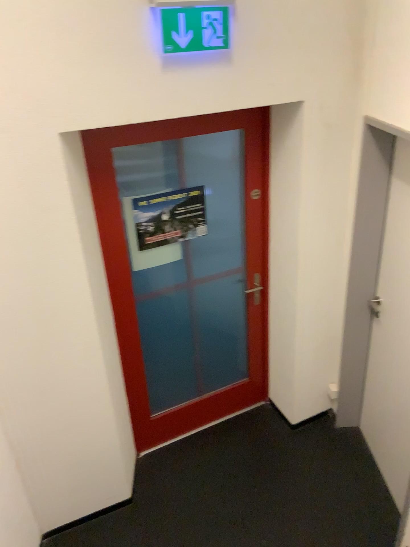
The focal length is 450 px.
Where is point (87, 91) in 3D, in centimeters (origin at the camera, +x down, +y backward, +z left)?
(-67, -172, 44)

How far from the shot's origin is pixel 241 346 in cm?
316

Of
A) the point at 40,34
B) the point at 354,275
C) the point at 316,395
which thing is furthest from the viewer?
the point at 316,395

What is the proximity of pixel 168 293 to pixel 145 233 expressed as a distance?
17.2 inches

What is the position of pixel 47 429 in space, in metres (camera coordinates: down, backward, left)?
(0.79, -2.22, 0.77)

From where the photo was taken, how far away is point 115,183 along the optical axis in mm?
2250

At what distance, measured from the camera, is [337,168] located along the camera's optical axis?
2451mm

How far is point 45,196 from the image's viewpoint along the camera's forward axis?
1.80 metres

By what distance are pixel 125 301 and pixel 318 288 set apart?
1152 mm

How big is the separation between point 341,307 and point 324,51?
4.74 feet

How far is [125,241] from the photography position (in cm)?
242

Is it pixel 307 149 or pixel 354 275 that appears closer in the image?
pixel 307 149

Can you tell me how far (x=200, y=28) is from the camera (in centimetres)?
182

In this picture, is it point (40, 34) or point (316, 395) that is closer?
point (40, 34)

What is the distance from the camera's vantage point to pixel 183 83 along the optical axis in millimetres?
1891

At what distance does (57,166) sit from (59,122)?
173mm

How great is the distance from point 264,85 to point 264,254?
1.05 metres

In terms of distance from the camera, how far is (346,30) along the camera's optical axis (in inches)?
84.6

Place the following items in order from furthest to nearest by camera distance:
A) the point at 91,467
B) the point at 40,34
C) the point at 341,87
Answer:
the point at 91,467
the point at 341,87
the point at 40,34

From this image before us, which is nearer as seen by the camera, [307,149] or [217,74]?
[217,74]

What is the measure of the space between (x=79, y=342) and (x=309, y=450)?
5.57 feet

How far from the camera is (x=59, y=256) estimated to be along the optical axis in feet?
6.32

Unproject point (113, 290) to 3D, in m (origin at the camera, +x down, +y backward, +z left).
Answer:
(0.13, -2.47, 0.49)
